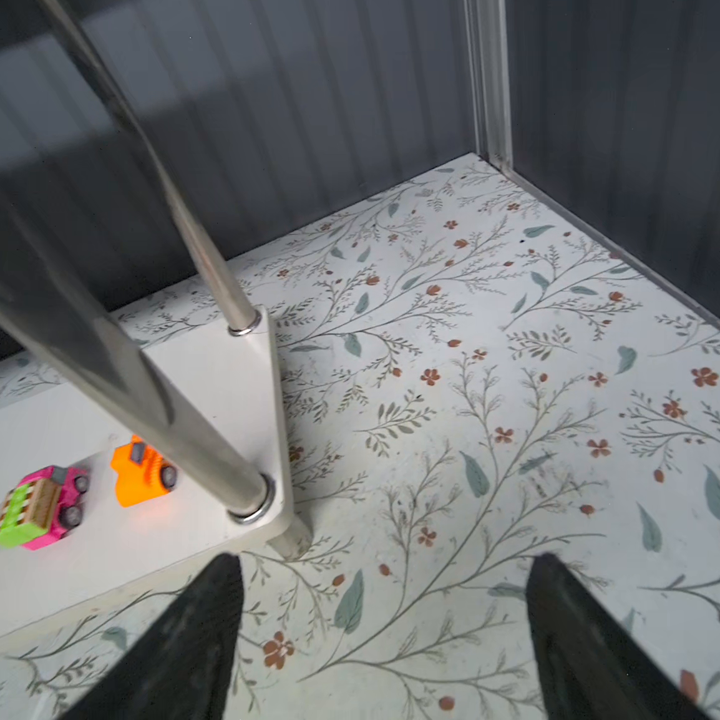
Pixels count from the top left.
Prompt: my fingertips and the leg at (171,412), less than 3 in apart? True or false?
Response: false

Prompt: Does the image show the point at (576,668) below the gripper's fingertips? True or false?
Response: true

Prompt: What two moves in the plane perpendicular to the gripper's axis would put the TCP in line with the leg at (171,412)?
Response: left by 3.7 in, then down by 1.0 in

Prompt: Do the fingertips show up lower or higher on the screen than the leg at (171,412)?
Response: lower

